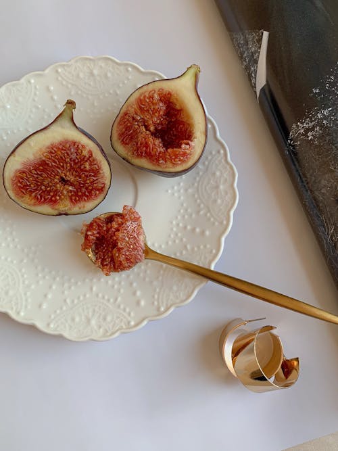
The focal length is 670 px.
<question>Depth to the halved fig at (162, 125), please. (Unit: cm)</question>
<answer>around 31.1 cm</answer>
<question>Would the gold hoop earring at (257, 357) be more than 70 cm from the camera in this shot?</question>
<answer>no</answer>
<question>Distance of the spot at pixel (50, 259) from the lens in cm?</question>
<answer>around 29.9 cm</answer>
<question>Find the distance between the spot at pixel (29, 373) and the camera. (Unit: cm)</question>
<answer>around 29.9 cm</answer>
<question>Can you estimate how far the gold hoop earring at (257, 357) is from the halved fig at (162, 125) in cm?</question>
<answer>around 11.3 cm</answer>
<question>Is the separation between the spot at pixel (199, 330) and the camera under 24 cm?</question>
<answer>no</answer>
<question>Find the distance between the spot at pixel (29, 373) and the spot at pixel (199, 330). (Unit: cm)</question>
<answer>around 7.9 cm</answer>
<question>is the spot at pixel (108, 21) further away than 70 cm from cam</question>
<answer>no</answer>
